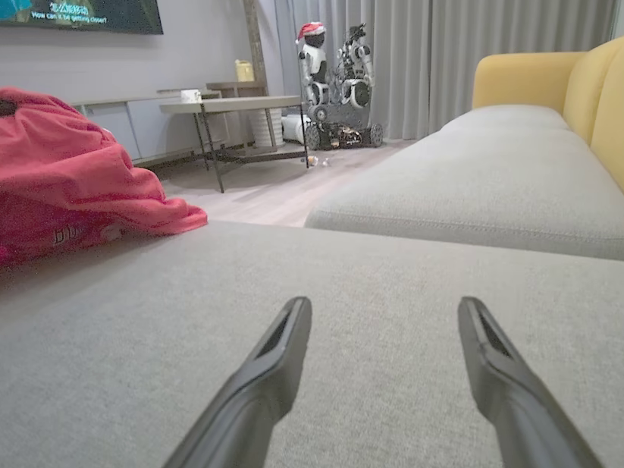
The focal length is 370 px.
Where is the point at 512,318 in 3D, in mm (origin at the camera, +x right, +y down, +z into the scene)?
(132, 55, 224)

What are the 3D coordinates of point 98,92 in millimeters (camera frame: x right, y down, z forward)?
(-1264, -836, 2579)

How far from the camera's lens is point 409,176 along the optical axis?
712mm

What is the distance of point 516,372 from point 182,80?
338.1 centimetres

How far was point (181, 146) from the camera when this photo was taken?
106.32 inches

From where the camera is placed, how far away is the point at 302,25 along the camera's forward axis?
3.845 meters

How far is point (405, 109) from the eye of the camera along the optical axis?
363.2 centimetres

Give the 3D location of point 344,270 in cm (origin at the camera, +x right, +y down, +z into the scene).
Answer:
(2.8, 3.1, 32.3)

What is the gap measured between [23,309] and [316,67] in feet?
12.072

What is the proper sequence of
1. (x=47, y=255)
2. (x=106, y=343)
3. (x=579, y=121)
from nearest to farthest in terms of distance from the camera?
(x=106, y=343) → (x=47, y=255) → (x=579, y=121)

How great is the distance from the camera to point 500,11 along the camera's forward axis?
9.871ft

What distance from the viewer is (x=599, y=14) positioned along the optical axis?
2.667 metres

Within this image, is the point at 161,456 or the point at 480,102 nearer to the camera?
the point at 161,456

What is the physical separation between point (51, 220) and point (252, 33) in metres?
3.464

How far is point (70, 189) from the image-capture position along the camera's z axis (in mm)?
390

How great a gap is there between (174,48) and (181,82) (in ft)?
0.717

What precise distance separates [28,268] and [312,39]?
3.665 m

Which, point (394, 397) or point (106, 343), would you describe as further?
point (106, 343)

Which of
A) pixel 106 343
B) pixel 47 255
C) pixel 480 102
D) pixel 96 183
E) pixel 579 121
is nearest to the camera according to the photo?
pixel 106 343

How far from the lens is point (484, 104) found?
253.7 centimetres

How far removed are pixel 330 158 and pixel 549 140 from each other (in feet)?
6.896

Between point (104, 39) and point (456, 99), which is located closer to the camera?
point (104, 39)

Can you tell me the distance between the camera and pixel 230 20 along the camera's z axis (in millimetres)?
3465
